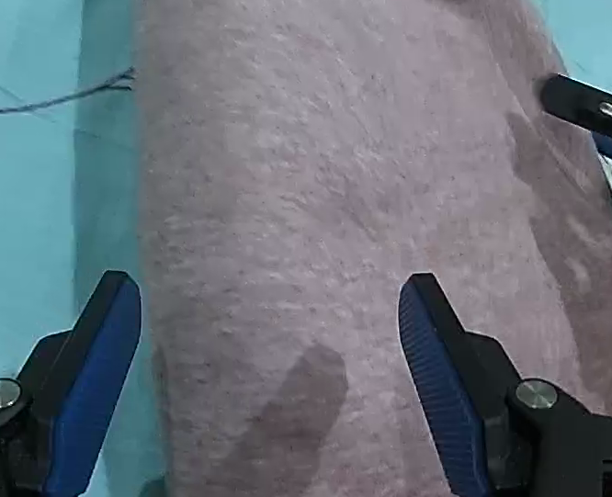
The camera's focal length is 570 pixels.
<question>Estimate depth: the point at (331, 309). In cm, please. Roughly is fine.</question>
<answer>roughly 15 cm</answer>
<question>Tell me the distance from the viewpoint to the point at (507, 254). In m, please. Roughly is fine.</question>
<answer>roughly 0.22 m</answer>
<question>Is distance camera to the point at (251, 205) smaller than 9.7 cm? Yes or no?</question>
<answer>no</answer>
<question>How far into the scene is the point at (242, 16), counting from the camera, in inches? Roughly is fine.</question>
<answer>roughly 7 in</answer>
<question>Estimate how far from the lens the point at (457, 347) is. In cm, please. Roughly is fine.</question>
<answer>roughly 9 cm</answer>
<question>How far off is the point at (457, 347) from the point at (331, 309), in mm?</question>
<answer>roughly 59 mm</answer>
